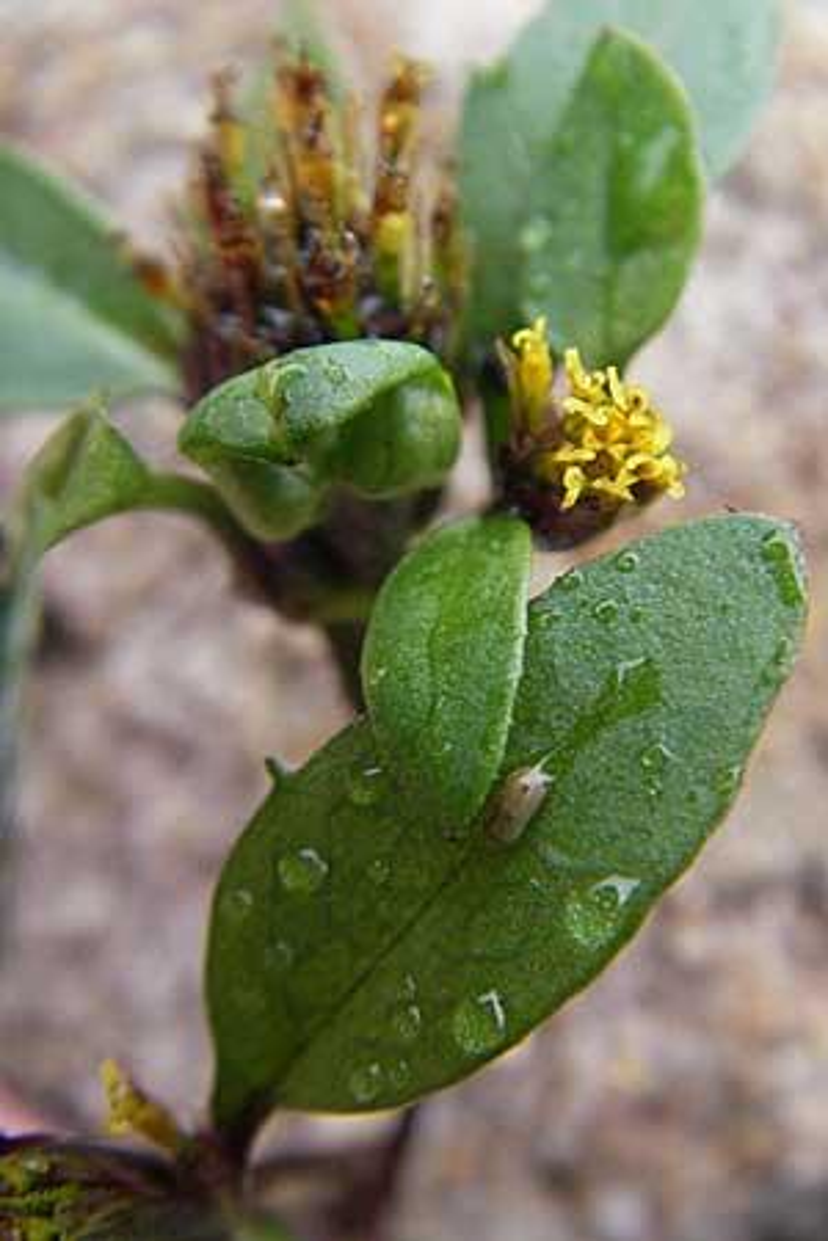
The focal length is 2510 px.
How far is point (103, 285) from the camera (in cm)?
13.9
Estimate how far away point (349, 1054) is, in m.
0.11
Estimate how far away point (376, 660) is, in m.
0.10
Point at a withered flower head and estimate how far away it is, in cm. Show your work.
Pixel: (316, 227)
Opposite edges: (191, 395), (426, 75)
Apparent size = sqrt((426 - 191)^2 + (395 - 75)^2) = 397 px
True size: about 1.8 cm
Distance from the camera = focal length * true size / apparent size = 2510 * 1.8 / 397 = 11.4 cm
